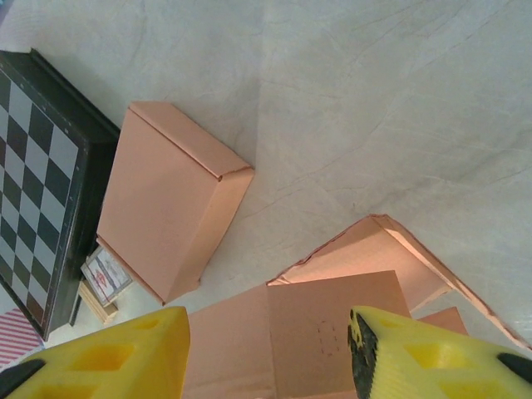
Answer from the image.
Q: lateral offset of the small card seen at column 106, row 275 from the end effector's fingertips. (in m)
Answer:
left by 0.185
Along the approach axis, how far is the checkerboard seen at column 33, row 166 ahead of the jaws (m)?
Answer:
0.271
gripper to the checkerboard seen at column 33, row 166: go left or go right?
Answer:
left
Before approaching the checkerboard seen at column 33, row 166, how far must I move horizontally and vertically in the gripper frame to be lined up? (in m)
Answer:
left by 0.258, down by 0.053
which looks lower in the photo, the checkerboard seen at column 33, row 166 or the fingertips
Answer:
the fingertips
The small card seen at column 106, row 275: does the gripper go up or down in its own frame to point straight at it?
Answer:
down
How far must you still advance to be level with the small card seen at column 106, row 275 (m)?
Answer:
0.235
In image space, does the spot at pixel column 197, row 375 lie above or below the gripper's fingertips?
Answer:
below
